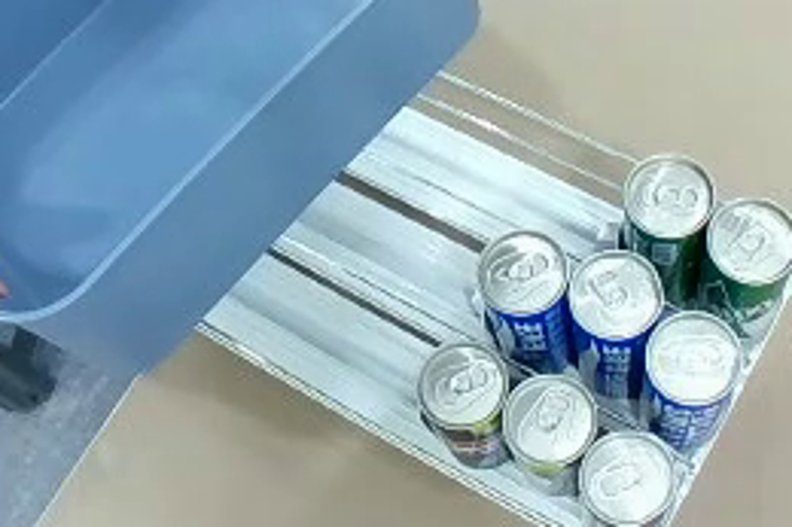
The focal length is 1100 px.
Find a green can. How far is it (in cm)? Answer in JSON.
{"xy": [750, 233], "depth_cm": 58.3}
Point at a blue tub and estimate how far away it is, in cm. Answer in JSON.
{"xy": [141, 74], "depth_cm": 56.2}
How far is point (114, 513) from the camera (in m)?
0.74
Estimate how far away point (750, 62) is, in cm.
77.7
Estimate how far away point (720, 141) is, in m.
0.76
